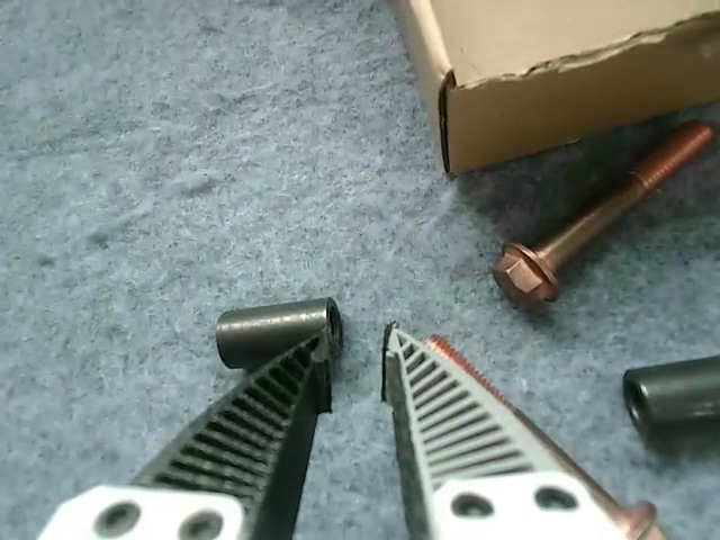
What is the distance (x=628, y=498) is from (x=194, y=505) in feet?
0.364

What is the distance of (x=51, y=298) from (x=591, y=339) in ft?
0.588

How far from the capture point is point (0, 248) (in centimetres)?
19.3

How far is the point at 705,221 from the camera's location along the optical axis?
143mm

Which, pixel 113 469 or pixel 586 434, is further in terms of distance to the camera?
pixel 113 469

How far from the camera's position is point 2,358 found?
180 millimetres

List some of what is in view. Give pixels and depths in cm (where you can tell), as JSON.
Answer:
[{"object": "sleeve", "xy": [264, 329], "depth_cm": 14.5}, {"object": "bolt", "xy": [449, 350]}]

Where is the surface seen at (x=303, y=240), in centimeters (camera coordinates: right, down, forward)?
(-1.9, -0.9, 16.7)

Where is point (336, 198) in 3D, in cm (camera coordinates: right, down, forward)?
(-0.7, -2.3, 16.8)

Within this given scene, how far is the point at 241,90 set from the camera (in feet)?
0.616

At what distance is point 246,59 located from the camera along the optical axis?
0.191 m

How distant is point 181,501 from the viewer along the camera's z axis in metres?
0.074

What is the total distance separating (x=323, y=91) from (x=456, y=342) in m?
0.099

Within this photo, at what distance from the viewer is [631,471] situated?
0.131 m

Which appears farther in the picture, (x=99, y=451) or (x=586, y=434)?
(x=99, y=451)

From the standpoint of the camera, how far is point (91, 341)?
174mm

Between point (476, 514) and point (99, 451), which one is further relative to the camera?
point (99, 451)

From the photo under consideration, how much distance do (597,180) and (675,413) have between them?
0.225 feet
